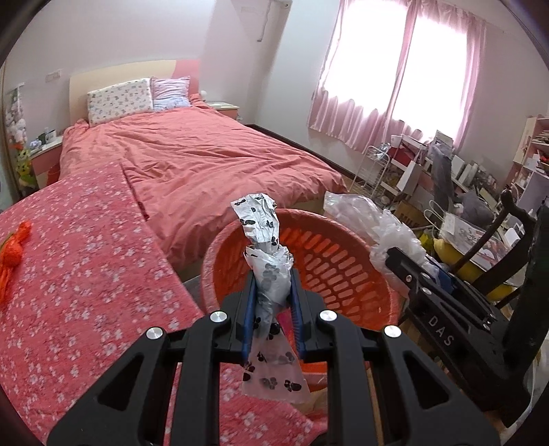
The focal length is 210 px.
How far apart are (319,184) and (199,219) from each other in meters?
0.663

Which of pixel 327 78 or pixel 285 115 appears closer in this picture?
pixel 327 78

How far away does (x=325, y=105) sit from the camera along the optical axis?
86.89 inches

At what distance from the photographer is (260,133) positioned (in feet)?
4.877

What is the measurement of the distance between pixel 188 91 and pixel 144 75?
1.896 ft

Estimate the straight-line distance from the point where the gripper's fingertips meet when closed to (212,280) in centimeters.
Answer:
12.9

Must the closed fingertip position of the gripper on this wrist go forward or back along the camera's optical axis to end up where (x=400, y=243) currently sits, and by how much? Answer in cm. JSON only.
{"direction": "forward", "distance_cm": 2.9}

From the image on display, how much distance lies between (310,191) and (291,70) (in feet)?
7.654

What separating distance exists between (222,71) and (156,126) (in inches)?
59.45

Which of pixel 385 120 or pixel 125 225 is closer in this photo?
pixel 125 225

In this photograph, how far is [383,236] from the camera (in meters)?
0.164

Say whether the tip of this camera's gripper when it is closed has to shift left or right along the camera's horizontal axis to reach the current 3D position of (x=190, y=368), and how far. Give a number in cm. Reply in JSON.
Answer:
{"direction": "left", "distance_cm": 2.4}

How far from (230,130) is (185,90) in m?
1.088

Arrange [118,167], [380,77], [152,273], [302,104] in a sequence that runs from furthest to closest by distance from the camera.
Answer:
[302,104]
[380,77]
[118,167]
[152,273]

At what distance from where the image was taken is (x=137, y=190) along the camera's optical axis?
663 millimetres

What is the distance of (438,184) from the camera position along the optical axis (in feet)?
3.118

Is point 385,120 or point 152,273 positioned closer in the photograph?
point 152,273

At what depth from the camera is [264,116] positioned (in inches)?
114.41

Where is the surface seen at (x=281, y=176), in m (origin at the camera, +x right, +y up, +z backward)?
(0.037, 0.217, -0.944)

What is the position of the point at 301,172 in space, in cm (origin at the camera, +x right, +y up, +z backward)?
(14.2, 26.4, -105.7)

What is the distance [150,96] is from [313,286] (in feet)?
7.218

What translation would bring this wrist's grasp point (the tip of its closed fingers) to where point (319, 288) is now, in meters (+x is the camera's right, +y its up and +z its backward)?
(0.099, -0.101, -0.298)

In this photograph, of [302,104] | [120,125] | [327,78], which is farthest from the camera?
[302,104]

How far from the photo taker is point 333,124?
2.235m

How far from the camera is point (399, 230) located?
0.167 meters

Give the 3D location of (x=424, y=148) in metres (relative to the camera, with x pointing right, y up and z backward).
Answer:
(1.300, 0.659, -1.402)

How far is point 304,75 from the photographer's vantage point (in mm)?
2233
